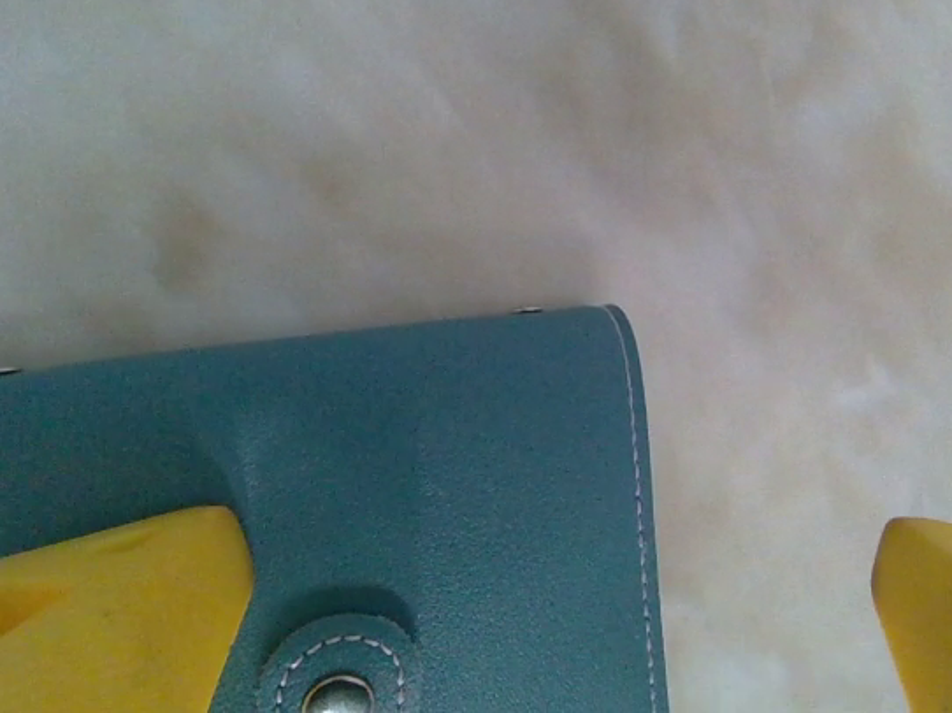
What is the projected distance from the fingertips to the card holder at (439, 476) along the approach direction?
1.1 cm more.
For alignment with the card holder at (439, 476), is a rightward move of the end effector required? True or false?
False.
